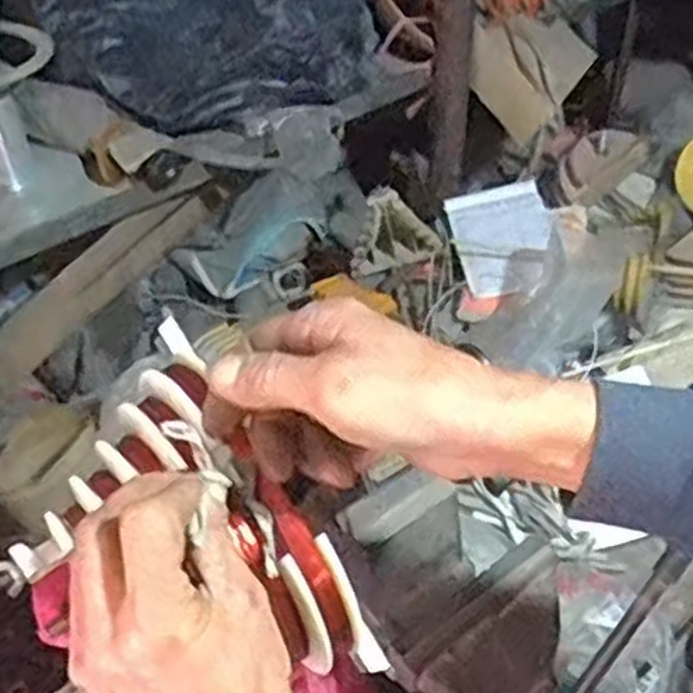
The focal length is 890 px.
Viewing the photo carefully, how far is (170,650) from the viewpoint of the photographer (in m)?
0.35

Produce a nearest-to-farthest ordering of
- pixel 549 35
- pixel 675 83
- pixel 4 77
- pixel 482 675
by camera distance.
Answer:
1. pixel 482 675
2. pixel 4 77
3. pixel 549 35
4. pixel 675 83

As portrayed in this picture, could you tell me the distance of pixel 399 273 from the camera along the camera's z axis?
1.24m

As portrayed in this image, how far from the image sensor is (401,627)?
60.3 centimetres

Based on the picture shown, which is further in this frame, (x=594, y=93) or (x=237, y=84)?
(x=594, y=93)

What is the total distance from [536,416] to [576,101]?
1.61m

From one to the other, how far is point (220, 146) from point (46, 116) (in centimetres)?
19.2

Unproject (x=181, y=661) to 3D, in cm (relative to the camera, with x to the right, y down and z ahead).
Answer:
(-6.5, 12.4, 34.9)

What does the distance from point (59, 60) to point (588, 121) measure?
1.12 meters

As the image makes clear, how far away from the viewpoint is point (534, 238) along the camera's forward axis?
1232 mm

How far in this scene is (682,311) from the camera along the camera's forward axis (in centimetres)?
108.3

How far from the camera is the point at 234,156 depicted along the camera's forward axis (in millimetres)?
1068

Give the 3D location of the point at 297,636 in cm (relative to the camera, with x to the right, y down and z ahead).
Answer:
(-2.4, 14.6, 44.1)

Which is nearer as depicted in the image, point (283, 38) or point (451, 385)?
point (451, 385)

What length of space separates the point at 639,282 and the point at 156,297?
2.302 feet

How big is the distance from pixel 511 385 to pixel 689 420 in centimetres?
7.8

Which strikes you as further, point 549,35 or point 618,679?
point 549,35

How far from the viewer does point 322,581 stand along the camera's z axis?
437 millimetres

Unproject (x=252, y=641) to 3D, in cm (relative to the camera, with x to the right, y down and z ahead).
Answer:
(-4.0, 12.6, 37.5)

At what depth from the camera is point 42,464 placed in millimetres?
864

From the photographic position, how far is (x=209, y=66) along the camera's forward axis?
113.4 cm

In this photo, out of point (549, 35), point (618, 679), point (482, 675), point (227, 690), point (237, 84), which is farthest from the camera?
point (549, 35)

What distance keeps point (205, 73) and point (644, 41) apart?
1.08m
